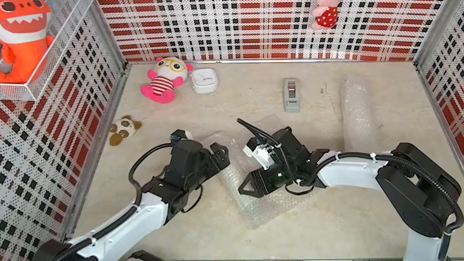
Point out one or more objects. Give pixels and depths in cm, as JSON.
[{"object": "brown white plush dog", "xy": [125, 127], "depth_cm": 101.3}, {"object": "pink striped plush doll", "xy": [169, 73], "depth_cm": 111.8}, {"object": "white alarm clock", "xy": [205, 79], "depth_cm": 114.1}]
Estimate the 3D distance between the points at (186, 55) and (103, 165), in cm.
52.1
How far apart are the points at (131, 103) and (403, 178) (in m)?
0.931
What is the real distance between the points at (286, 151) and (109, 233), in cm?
39.0
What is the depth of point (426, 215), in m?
0.477
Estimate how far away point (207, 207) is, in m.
0.887
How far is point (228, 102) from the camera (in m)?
1.115
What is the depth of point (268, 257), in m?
0.799
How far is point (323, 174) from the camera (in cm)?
65.9
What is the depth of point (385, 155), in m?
0.543
